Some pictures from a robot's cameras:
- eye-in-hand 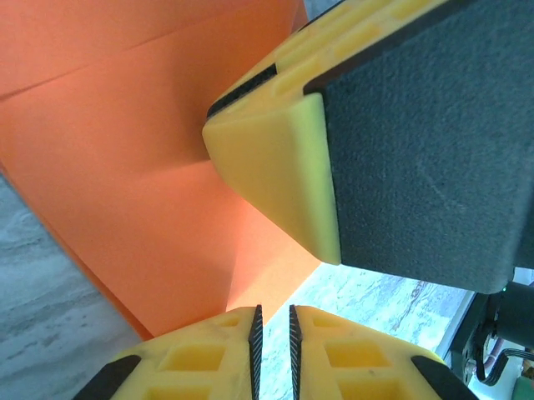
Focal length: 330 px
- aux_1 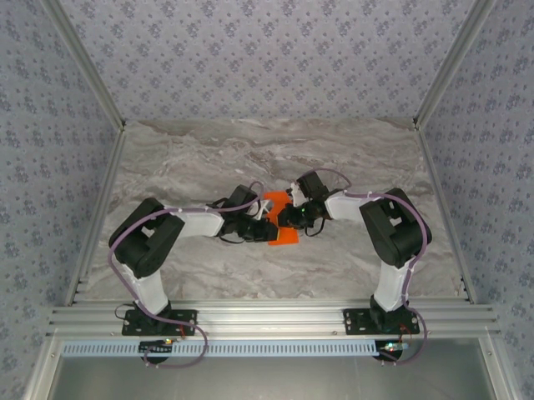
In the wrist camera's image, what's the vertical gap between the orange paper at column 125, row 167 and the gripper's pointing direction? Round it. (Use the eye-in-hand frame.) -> In the tool frame, the up-or-down offset from the tool line to the orange paper at column 125, row 167 is 5 centimetres up.
